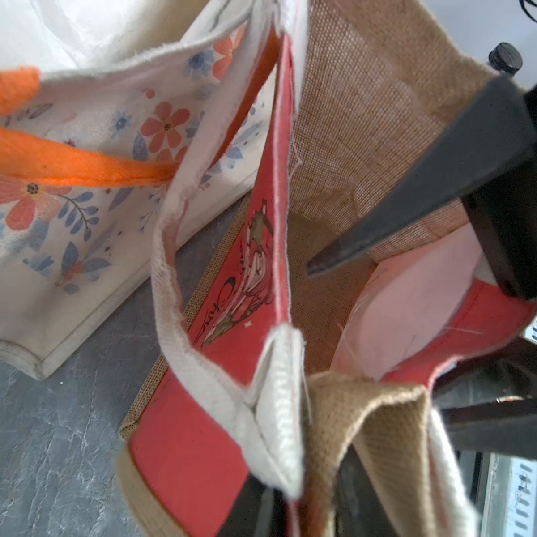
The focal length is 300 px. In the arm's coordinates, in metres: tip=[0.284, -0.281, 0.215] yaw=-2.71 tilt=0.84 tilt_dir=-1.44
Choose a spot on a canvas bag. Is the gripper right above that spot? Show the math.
Canvas bag: at (17, 250)
Where the gripper would land: (240, 400)
Gap right in the picture ~ -0.141 m
Gap up in the picture ~ 0.084 m
Picture right, in the arm's axes = (cos(yaw), sin(yaw)) = (cos(-2.71), sin(-2.71)) = (-0.908, -0.418)
Picture up, in the arm's axes = (-sin(yaw), cos(yaw)) = (0.418, -0.908)
Move = gap right * picture right + gap up * picture up = -0.141 * (-0.908, -0.418) + 0.084 * (0.418, -0.908) = (0.163, -0.017) m
New position = tip + move = (0.284, -0.281) + (0.163, -0.017) = (0.447, -0.298) m
Length of the move = sqrt(0.163**2 + (-0.017)**2) = 0.164 m
Lined up (within 0.02 m)? 0.164 >= 0.02, so no
